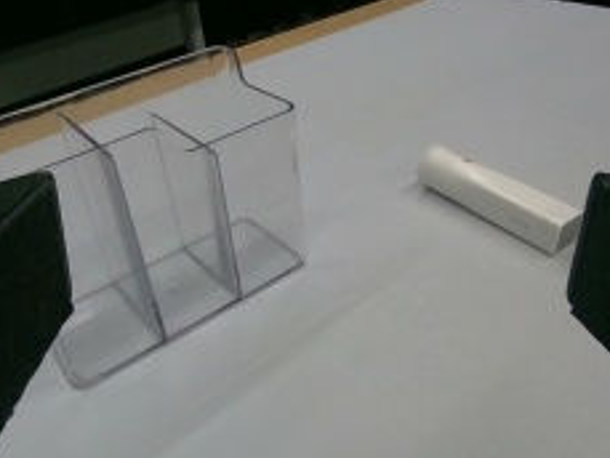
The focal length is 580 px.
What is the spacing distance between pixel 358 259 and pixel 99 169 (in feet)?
0.47

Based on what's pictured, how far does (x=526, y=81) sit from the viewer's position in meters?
0.47

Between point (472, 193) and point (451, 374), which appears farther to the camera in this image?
point (472, 193)

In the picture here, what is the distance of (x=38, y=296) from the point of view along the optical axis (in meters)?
0.08

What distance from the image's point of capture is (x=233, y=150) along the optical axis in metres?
0.24

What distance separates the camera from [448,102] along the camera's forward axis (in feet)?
1.46

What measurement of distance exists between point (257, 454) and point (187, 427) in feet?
0.10

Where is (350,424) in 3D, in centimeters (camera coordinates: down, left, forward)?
(7.3, -1.7, 21.8)

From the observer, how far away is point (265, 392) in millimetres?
233

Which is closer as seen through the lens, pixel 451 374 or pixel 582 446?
pixel 582 446

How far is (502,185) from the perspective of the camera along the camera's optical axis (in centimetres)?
30.4

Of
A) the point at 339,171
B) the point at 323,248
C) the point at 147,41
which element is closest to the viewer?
the point at 323,248

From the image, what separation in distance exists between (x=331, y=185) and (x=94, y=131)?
151 millimetres

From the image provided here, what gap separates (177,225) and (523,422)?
152 mm

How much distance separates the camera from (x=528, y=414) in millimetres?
216

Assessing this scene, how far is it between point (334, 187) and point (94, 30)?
1622 millimetres

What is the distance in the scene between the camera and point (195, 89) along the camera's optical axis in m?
0.28

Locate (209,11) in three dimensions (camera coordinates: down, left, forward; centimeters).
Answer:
(-88.7, 39.4, 233.9)

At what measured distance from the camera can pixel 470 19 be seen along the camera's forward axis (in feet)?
1.97

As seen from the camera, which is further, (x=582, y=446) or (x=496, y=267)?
(x=496, y=267)

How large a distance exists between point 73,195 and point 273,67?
0.36 m

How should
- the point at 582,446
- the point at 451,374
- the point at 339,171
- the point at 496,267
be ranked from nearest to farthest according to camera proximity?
the point at 582,446 → the point at 451,374 → the point at 496,267 → the point at 339,171

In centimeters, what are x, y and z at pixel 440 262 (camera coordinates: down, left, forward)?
(1.7, -6.7, 29.1)
